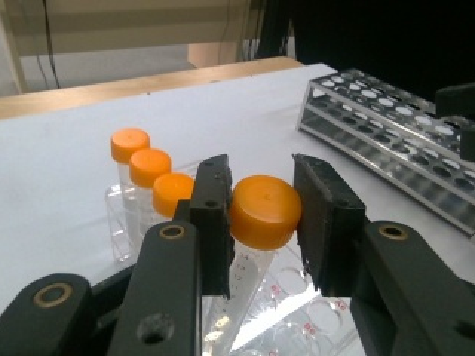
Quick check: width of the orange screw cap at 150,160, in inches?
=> 0.8 in wide.
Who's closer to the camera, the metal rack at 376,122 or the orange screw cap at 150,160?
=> The orange screw cap is nearer.
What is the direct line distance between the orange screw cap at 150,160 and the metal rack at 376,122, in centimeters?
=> The distance is about 30.8 cm.
